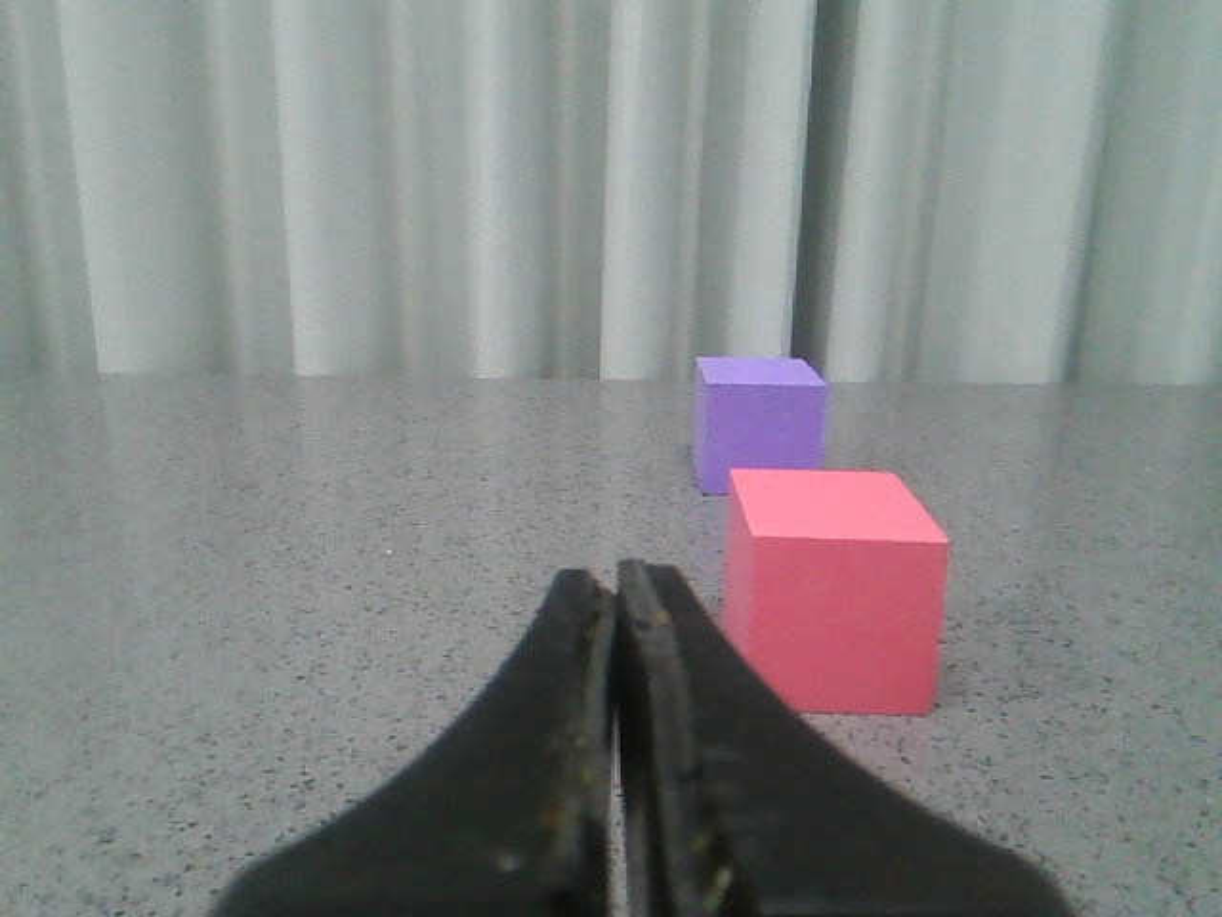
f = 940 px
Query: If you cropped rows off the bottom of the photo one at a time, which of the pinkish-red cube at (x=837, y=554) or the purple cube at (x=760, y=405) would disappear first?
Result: the pinkish-red cube
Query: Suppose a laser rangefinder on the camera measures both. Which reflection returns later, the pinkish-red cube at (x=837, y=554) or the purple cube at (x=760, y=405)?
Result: the purple cube
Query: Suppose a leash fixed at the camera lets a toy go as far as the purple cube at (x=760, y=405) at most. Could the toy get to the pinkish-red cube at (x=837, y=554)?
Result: yes
